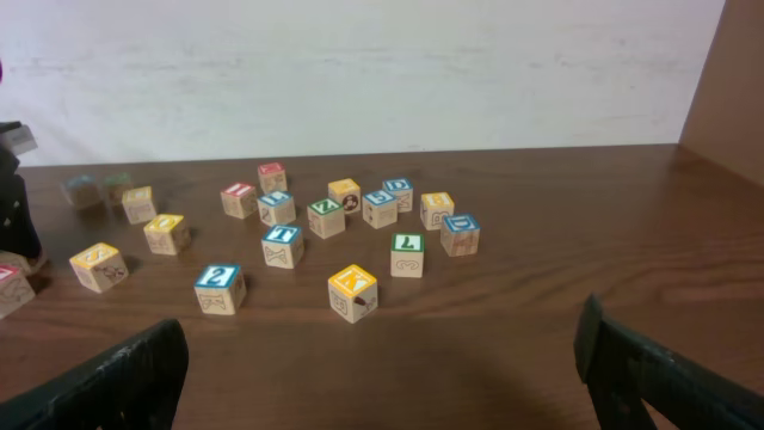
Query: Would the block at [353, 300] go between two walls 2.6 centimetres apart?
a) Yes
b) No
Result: b
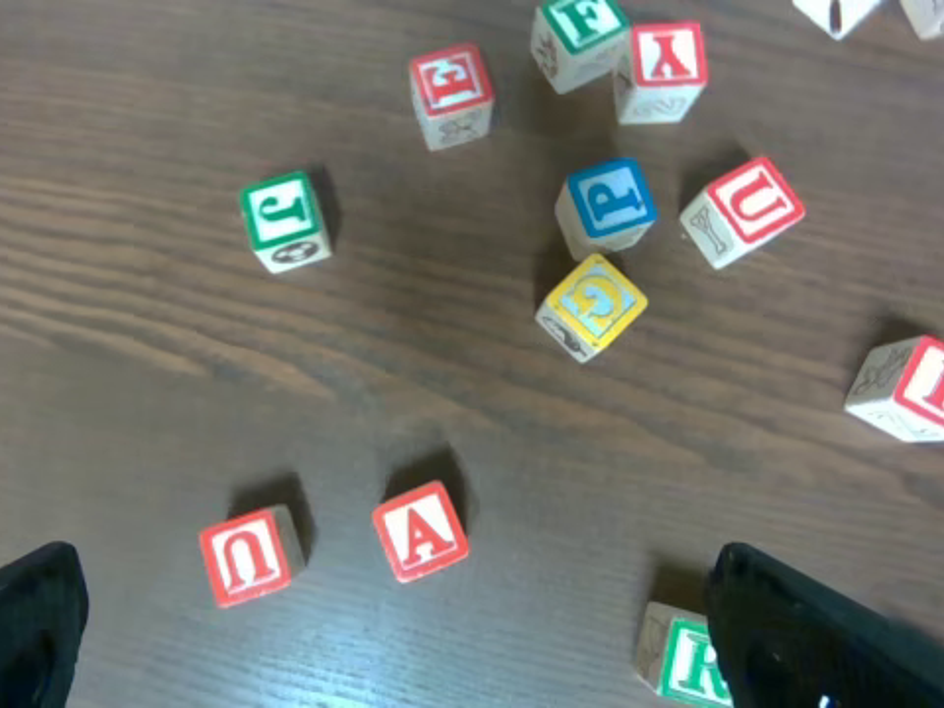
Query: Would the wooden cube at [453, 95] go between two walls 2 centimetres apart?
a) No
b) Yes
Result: a
